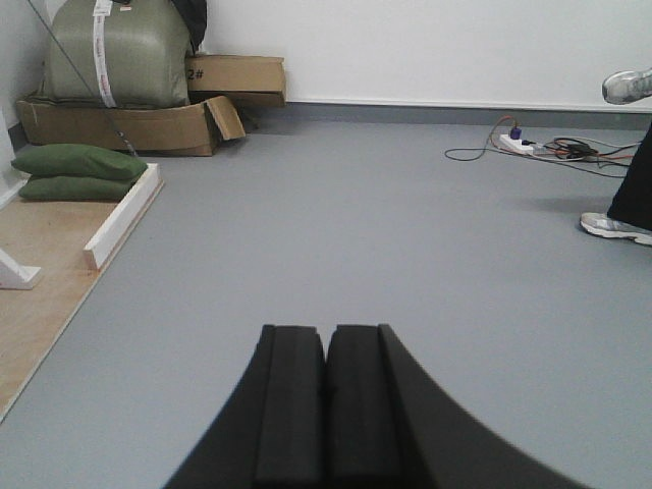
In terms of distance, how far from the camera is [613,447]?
1131 mm

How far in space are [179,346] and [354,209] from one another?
3.043 feet

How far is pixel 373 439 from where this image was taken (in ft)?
0.341

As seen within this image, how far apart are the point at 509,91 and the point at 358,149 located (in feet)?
3.103

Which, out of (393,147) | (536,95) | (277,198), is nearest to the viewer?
(277,198)

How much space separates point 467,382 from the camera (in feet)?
4.205

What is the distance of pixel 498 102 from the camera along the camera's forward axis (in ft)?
9.323

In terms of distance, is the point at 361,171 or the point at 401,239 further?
the point at 361,171

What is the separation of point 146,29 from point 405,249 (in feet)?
4.967

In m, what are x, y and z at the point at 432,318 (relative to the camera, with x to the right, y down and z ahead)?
(0.311, 0.270, 1.485)

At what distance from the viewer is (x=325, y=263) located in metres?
1.714

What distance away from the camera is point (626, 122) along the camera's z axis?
9.399 ft

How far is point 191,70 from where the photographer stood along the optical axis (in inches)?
100.01

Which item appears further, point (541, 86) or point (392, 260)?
point (541, 86)

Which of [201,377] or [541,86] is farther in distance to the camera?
[541,86]

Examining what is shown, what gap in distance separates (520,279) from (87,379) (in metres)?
1.306

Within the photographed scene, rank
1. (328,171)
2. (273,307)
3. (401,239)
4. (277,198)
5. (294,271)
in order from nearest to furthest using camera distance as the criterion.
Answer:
(273,307), (294,271), (401,239), (277,198), (328,171)

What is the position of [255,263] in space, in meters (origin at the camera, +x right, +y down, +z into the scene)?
(-0.241, 0.124, 1.705)

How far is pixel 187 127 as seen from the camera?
7.737ft

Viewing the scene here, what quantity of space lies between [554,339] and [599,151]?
1.586m

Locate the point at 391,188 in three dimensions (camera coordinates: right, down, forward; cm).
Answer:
(28.4, -16.4, 220.3)

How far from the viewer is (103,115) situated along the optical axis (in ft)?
7.640

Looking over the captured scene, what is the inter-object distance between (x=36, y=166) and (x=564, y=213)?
2.091 metres
